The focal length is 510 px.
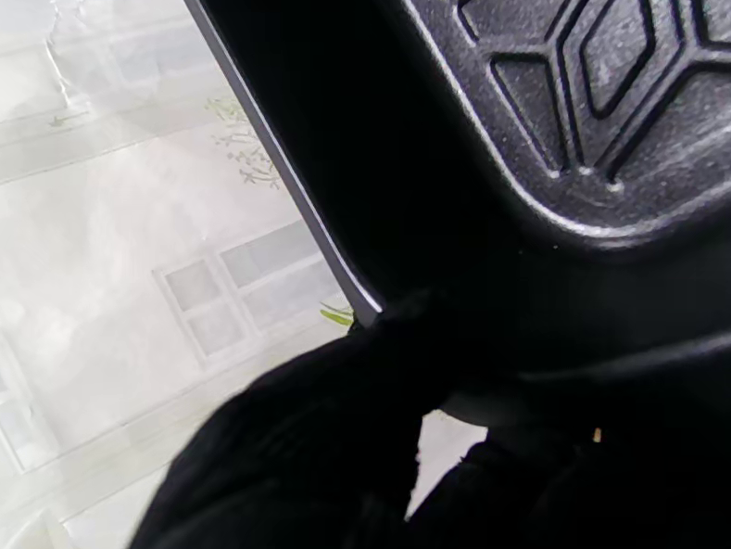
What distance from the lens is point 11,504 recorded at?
402 mm

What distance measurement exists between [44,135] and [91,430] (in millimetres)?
253

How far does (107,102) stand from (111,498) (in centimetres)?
34.0

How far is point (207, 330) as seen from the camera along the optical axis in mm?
461

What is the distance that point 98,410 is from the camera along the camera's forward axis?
42.8cm

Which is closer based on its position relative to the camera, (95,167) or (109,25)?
(95,167)

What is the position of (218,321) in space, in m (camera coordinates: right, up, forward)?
(-0.128, -0.042, 0.465)

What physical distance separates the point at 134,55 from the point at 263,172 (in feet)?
0.52

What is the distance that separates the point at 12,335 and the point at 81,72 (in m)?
0.24

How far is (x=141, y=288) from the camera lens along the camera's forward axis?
1.492 ft

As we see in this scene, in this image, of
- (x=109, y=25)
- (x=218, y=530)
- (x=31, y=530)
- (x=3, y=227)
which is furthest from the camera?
(x=109, y=25)

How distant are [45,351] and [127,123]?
20.8cm

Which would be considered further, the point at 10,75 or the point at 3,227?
the point at 10,75

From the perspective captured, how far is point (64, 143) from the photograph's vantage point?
1.530 ft

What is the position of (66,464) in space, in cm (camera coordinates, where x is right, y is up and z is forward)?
(-22.9, -14.7, 41.6)

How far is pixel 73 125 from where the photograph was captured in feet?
1.55

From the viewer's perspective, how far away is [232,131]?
1.668 ft

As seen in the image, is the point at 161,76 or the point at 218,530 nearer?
the point at 218,530

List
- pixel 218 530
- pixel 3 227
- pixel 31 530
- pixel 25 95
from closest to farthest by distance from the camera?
pixel 218 530 < pixel 31 530 < pixel 3 227 < pixel 25 95

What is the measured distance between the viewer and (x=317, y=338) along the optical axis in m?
0.48

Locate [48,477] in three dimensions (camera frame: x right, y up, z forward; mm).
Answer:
(-240, -155, 411)

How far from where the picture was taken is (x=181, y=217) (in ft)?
1.56

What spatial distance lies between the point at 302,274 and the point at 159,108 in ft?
0.67
